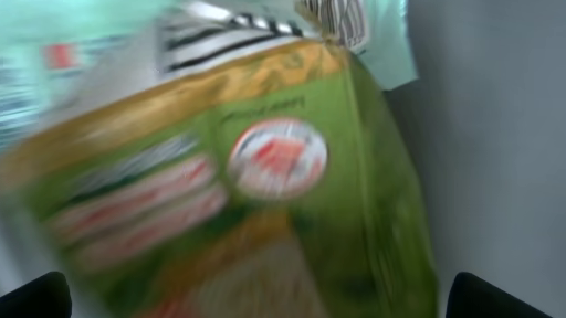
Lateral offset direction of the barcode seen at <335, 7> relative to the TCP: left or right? right
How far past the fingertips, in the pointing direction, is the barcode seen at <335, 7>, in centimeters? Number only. 1.6
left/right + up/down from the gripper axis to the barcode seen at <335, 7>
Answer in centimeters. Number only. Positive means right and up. [1.9, 6.9]
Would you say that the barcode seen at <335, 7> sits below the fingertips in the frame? no
